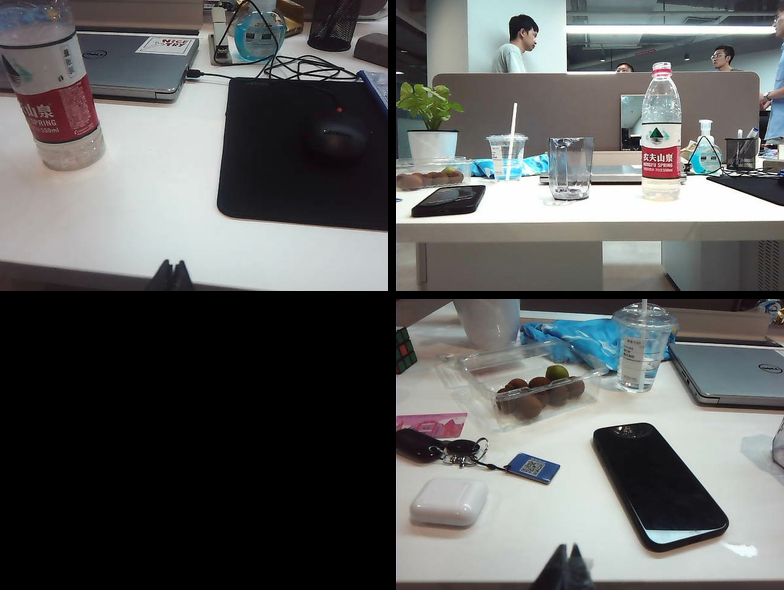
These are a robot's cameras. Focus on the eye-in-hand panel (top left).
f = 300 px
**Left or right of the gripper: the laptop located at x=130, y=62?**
left

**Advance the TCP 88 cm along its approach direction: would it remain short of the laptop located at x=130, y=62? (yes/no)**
no

